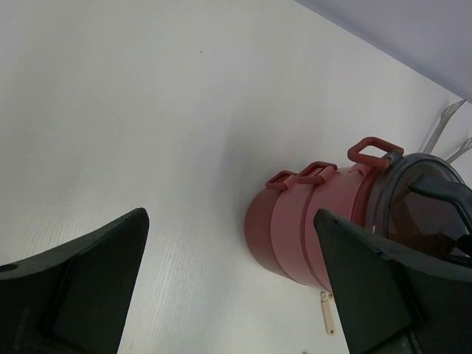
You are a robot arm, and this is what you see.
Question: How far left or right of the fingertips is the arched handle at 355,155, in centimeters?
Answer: Best guess: 10.5 centimeters to the right.

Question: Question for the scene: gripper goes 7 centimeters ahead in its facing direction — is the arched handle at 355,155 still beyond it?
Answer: yes

